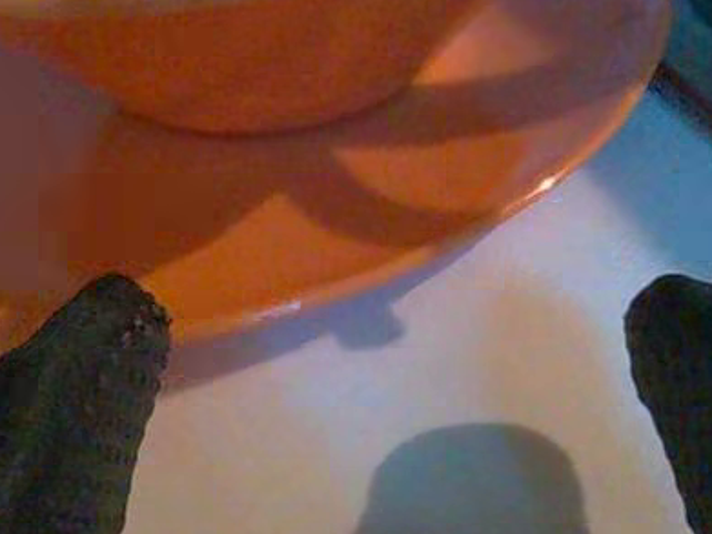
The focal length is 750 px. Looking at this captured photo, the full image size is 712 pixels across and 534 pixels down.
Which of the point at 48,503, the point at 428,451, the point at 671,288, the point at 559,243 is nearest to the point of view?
the point at 48,503

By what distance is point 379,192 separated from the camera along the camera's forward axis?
15.2 centimetres

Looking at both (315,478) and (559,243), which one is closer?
(315,478)

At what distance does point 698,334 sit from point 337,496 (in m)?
0.058

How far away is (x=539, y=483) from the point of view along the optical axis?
0.115m

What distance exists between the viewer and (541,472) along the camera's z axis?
11.6 centimetres

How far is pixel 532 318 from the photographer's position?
0.455ft

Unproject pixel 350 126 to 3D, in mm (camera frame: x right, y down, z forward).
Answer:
(-1, -32, 169)

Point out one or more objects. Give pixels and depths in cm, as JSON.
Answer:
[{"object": "orange plate", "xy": [292, 215], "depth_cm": 14.9}]

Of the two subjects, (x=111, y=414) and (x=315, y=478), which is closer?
(x=111, y=414)

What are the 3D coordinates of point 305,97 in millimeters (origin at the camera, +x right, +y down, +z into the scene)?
(-11, -35, 151)

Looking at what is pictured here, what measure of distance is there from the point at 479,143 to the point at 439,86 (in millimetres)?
24

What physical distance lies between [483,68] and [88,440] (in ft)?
0.456

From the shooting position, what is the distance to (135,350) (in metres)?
0.089

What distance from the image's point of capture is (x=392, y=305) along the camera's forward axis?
142 mm

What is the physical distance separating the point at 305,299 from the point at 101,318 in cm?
4.9

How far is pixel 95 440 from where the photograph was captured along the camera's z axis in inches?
2.97

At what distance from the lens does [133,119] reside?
176 mm
